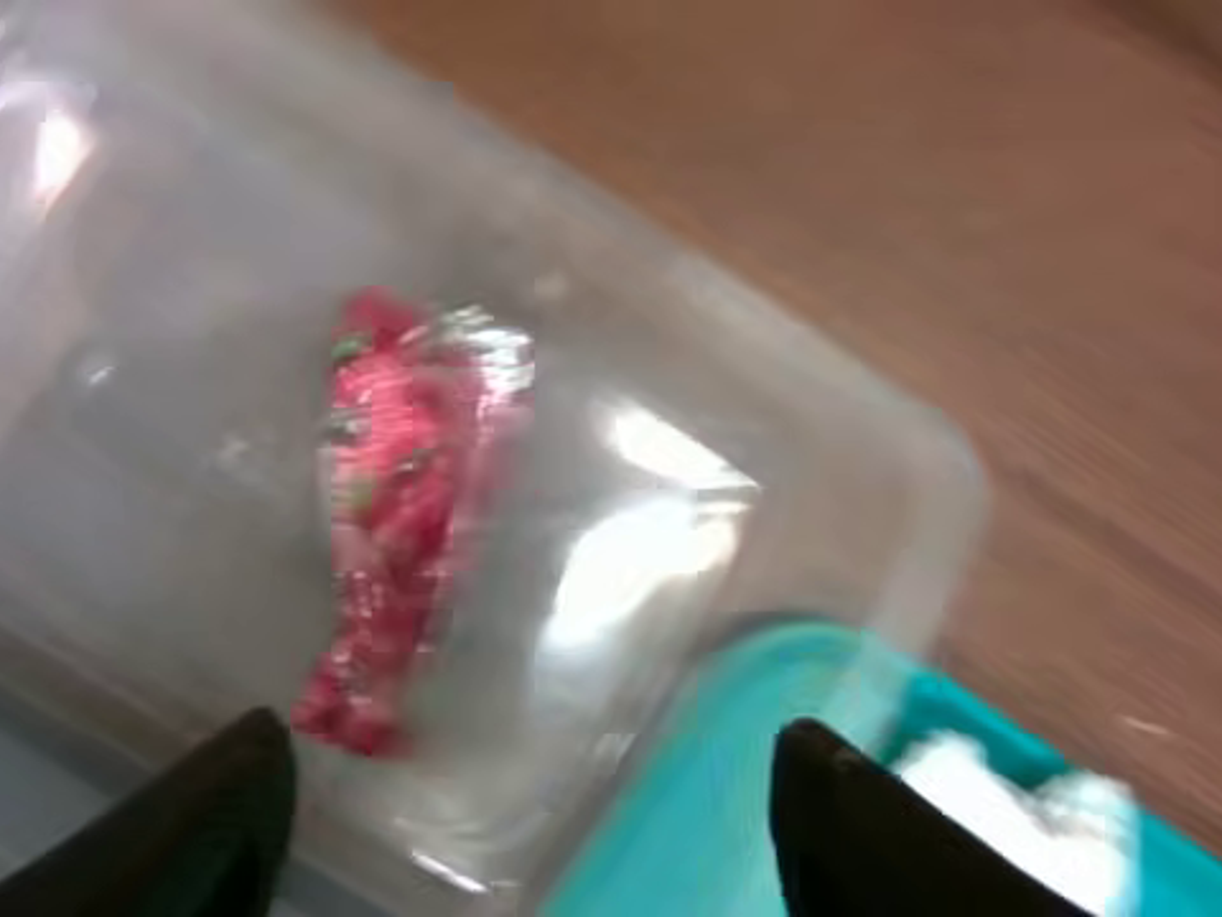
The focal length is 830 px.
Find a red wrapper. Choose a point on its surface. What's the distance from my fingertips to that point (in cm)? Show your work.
Where the fingertips would meet: at (528, 753), depth ~ 9.5 cm
Red wrapper: at (428, 370), depth ~ 25.0 cm
Forward = object depth - fingertip depth = 25.0 - 9.5 = 15.5 cm
Right of the fingertips ~ -3.1 cm
Down from the fingertips ~ -6.1 cm
Distance = sqrt(forward**2 + right**2 + down**2) = sqrt(15.5**2 + (-3.1)**2 + (-6.1)**2) = 16.9 cm
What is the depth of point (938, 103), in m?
0.286
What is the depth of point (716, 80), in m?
0.281
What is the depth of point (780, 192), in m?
0.281
